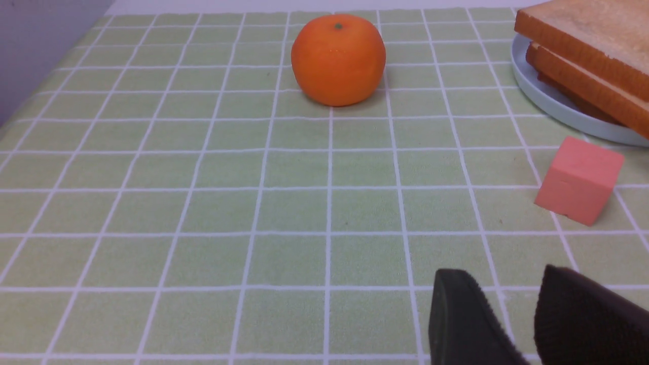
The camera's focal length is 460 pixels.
How much is the distance from pixel (x=114, y=14) to pixel (x=51, y=81) (centimetres)? Leave out the unit.

13

What's the camera depth reading for pixel (x=145, y=154) (centimetres)? Leave out the unit.

33

how far past pixel (x=51, y=81) is pixel (x=394, y=24), depth-wise
Measure in centimetres. Leave out the unit.

6

What's the range from the camera to pixel (x=114, y=14) (centimetres)? Leave out the unit.

49

Report the point-to-point distance between pixel (x=394, y=24) and pixel (x=145, y=154). Measure in centimetres. Leave out the unit.

28

Figure out whether pixel (x=589, y=154) or pixel (x=29, y=77) is nearer the camera.

pixel (x=589, y=154)

